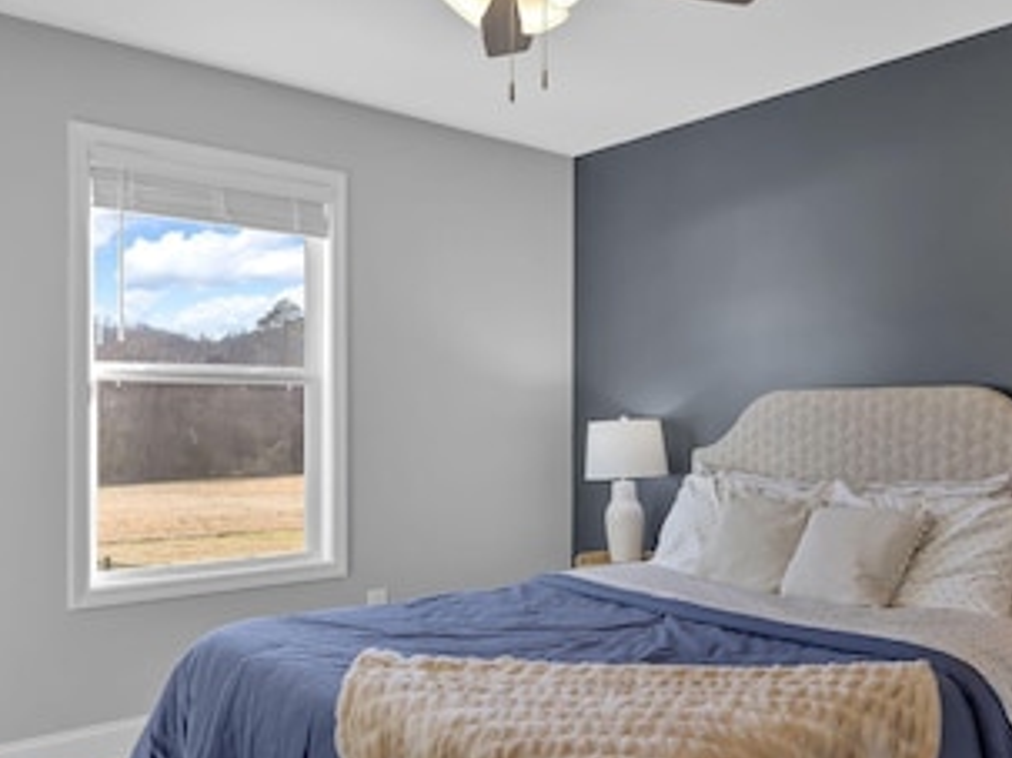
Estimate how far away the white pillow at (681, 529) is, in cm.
367.0
